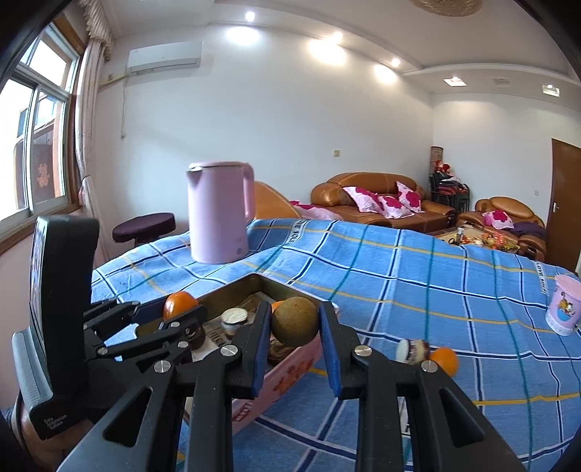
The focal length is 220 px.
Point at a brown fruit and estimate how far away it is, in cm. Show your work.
Position in the image: (295, 321)
Opposite edges: (294, 348), (296, 296)
Apparent size = √((296 - 294)² + (348 - 296)²) = 52 px
Physical size ≈ 2.7 cm
Depth = focal length · physical size / apparent size = 220 · 2.7 / 52 = 11.4 cm
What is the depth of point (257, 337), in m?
0.09
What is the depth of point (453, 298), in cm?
30.9
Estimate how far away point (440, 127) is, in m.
3.24
